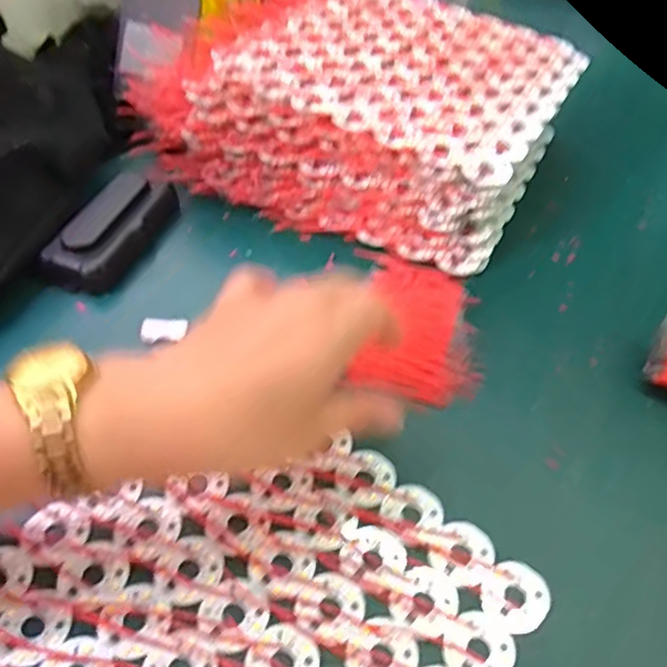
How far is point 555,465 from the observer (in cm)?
32.3

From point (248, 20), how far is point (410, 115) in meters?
0.174

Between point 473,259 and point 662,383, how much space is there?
0.475ft

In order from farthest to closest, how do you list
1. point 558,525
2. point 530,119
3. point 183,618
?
1. point 530,119
2. point 558,525
3. point 183,618

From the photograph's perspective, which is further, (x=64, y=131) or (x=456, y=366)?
(x=64, y=131)

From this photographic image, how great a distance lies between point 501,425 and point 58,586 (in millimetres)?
237

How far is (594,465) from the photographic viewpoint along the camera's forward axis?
0.323 m

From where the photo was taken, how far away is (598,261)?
434 mm

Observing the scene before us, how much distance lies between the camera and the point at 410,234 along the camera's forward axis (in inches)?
17.16

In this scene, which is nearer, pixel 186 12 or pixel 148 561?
pixel 148 561

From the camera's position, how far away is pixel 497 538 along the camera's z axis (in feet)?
0.974

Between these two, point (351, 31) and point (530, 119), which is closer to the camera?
point (530, 119)

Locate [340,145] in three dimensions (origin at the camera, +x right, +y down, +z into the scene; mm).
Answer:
(5, -124, 414)

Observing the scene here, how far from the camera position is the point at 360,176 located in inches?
16.49

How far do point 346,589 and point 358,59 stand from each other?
1.196 ft

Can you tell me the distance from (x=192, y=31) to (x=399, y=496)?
0.380 m

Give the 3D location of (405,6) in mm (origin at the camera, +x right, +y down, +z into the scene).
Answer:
(61, -272, 526)

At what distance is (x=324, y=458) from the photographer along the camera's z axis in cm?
32.4

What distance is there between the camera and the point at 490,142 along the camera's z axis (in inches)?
15.79

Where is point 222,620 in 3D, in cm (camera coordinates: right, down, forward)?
(-5.0, 12.9, 26.9)

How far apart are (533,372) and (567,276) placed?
9.8 centimetres

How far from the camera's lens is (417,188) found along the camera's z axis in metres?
0.413

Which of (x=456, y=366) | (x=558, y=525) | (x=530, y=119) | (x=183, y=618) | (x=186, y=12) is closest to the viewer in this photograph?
(x=183, y=618)
